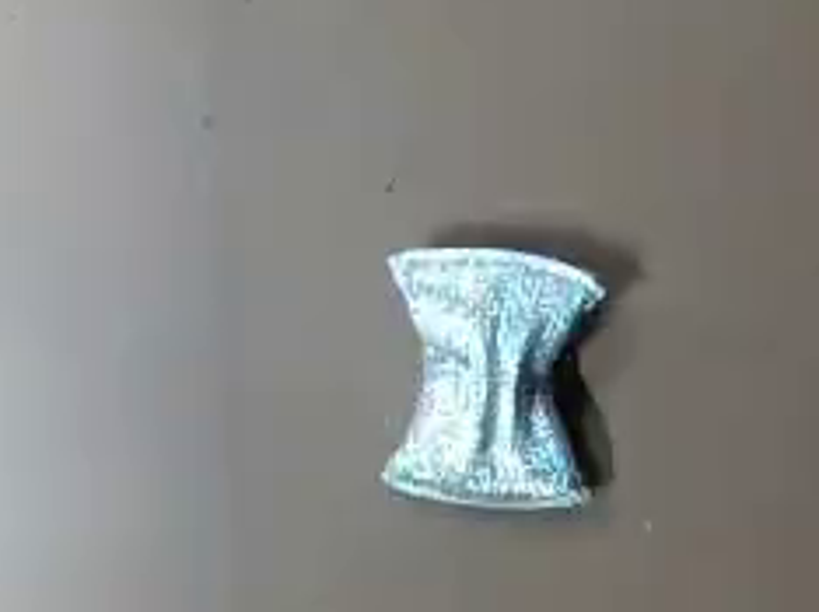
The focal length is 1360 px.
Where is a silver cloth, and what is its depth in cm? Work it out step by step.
Pixel: (491, 379)
Opposite edges: (492, 509), (498, 250)
Span in the image = √((498 − 492)² + (509 − 250)²) = 259 px
True span ≈ 12.0 cm
Distance = focal length × true span / span in the image = 1360 × 12.0 / 259 = 63.0 cm
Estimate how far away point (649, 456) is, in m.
0.625
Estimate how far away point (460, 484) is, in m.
0.618
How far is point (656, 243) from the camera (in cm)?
60.6
